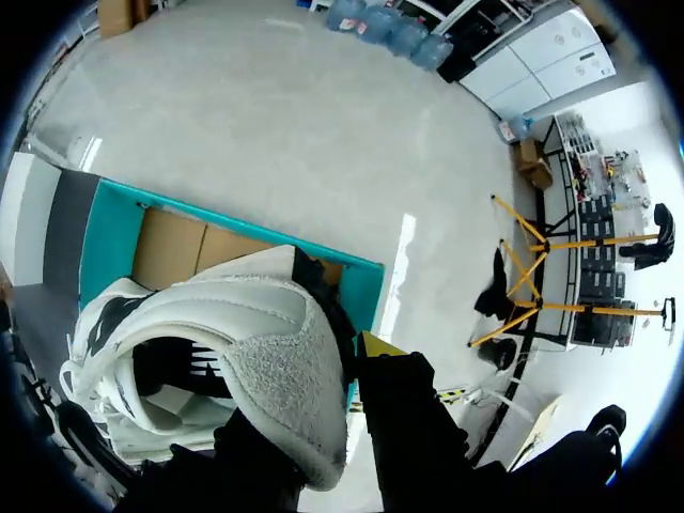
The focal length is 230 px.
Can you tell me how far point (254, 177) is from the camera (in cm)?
108.8

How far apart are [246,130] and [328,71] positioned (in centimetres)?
76.9

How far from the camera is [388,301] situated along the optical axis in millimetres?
1287

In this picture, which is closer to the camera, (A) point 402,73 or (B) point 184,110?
(B) point 184,110

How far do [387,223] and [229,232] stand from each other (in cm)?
106.6

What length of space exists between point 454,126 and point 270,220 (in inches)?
66.17

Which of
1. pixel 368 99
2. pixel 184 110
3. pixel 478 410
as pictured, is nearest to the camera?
pixel 184 110

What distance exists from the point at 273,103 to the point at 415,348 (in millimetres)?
1803

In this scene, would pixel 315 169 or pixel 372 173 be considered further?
pixel 372 173

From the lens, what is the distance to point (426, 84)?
1515 millimetres

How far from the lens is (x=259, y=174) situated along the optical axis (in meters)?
1.095

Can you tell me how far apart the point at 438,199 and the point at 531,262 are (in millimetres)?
1527

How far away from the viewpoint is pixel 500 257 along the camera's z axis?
1.624 m

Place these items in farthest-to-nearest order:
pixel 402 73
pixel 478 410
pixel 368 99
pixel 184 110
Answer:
1. pixel 478 410
2. pixel 402 73
3. pixel 368 99
4. pixel 184 110

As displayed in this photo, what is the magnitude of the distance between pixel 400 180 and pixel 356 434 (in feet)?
5.718

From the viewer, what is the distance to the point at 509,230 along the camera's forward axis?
171.6cm

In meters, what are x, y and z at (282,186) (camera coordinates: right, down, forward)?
(-0.323, -0.347, 1.131)

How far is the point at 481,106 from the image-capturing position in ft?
5.748

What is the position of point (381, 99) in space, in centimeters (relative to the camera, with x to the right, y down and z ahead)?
(26.6, -109.5, 134.7)

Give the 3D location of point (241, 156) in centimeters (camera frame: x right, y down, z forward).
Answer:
(-56.0, -52.1, 106.4)

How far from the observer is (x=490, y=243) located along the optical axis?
5.256ft

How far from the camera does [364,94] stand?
1.310 m

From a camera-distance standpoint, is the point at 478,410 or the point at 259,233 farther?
the point at 478,410
